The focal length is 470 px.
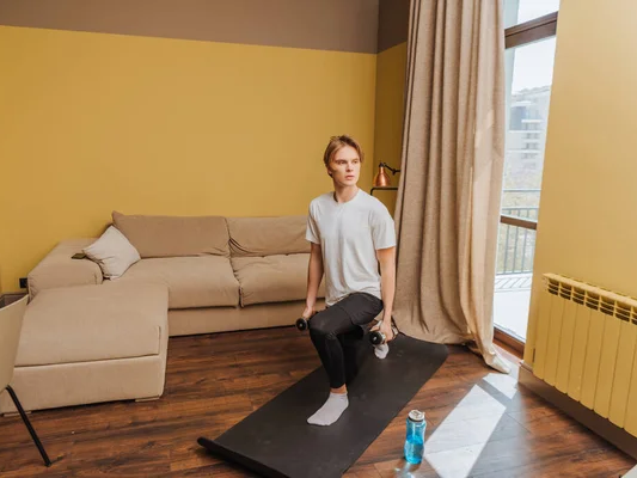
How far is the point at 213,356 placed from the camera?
306 cm

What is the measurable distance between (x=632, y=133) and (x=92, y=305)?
2811 millimetres

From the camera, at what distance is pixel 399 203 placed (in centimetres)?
350

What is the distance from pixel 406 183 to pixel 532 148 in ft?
2.80

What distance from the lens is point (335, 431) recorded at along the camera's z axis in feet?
7.27

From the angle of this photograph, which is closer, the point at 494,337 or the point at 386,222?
the point at 386,222

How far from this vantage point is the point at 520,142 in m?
3.32

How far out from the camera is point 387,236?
244 centimetres

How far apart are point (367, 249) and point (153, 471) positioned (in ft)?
4.64

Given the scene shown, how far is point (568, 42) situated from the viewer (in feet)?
8.02

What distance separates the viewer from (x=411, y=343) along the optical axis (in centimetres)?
325

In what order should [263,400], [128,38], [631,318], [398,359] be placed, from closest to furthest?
[631,318]
[263,400]
[398,359]
[128,38]

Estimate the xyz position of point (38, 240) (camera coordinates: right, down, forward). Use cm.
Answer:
(-232, 1, 386)

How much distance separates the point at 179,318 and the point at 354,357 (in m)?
1.30

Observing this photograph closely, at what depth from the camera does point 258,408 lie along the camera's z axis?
8.02 feet

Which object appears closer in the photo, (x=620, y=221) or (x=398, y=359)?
(x=620, y=221)

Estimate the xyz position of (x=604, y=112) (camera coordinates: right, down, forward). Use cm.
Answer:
(134, -59, 226)

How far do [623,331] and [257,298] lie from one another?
86.3 inches

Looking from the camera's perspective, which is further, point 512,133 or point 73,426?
point 512,133

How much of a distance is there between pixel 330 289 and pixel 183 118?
2.36m

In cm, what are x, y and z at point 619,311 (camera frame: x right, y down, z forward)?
(131, 32, 210)

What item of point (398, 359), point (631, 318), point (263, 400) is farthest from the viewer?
point (398, 359)

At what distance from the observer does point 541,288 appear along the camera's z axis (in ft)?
8.59
